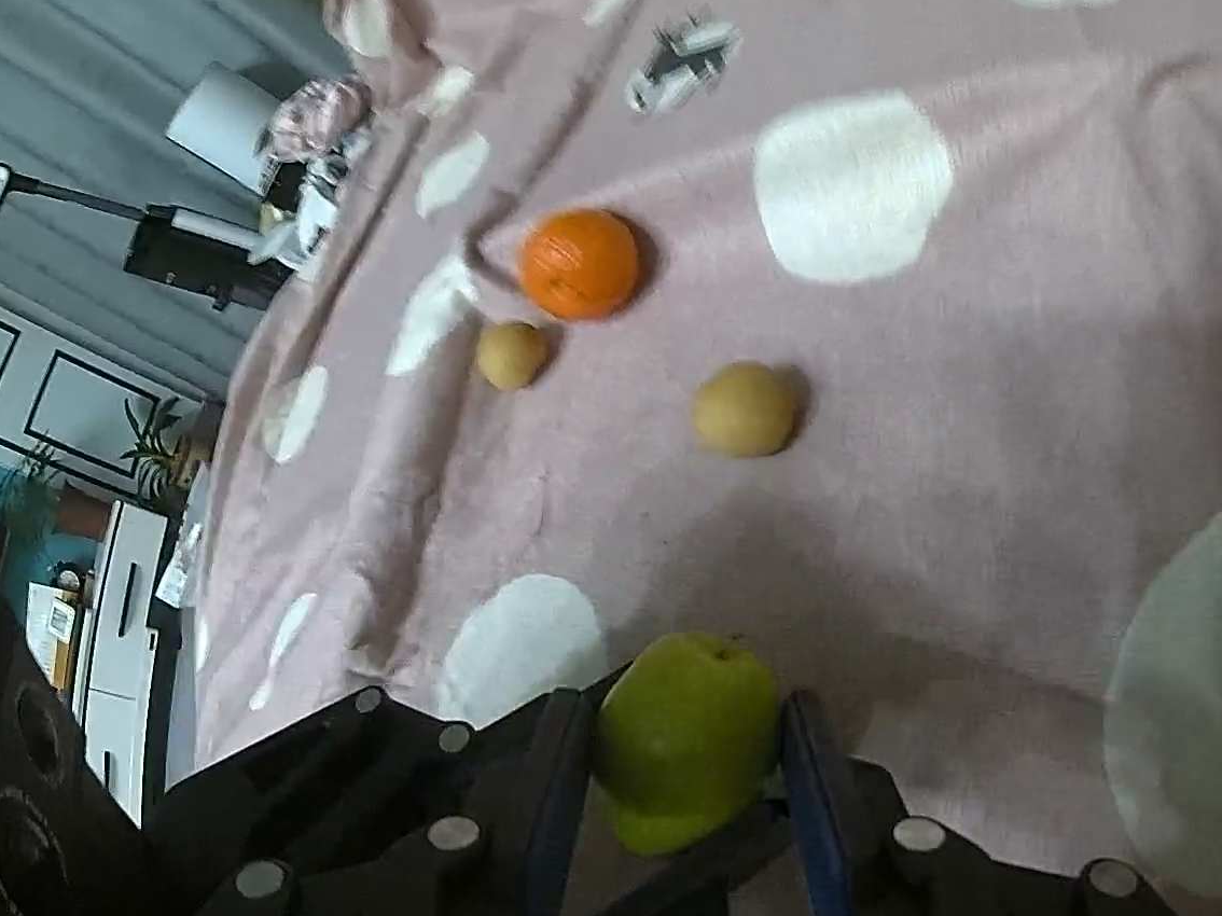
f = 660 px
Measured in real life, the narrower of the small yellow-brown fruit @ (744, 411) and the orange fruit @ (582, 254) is the small yellow-brown fruit.
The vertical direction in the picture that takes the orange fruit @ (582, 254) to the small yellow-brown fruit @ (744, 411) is down.
